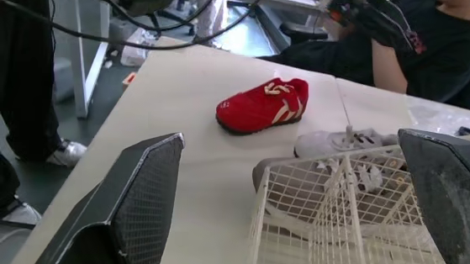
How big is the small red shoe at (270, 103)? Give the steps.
Real size ≈ 15.5 cm
Endpoints: (216, 118), (308, 94)
Size in the image = √((308 - 216)² + (118 - 94)²) = 95 px
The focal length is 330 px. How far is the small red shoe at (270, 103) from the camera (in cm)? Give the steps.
Depth = focal length × real size / size in the image = 330 × 15.5 / 95 = 53.8 cm
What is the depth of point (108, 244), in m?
0.061
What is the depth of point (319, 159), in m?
0.296
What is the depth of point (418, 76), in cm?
90.7
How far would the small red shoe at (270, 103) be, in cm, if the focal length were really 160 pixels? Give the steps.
Depth = focal length × real size / size in the image = 160 × 15.5 / 95 = 26.1 cm
